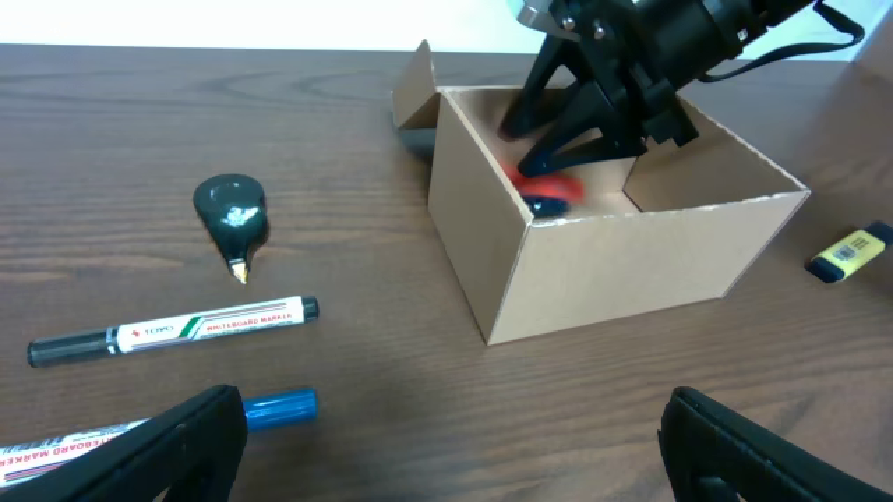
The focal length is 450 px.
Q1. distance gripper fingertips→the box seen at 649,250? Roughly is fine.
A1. 20cm

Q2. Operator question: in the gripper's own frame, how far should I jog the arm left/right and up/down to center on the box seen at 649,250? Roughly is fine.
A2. 11cm right, then 4cm down

